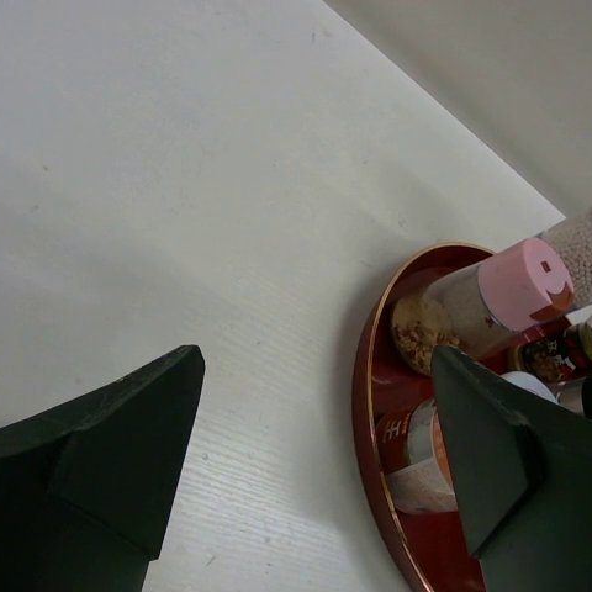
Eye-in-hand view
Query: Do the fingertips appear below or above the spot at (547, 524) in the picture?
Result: Above
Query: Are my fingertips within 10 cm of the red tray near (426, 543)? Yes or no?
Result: No
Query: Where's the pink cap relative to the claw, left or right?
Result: Right
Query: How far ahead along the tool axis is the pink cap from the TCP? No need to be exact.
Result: Approximately 9 cm
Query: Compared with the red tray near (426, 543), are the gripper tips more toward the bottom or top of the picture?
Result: Top
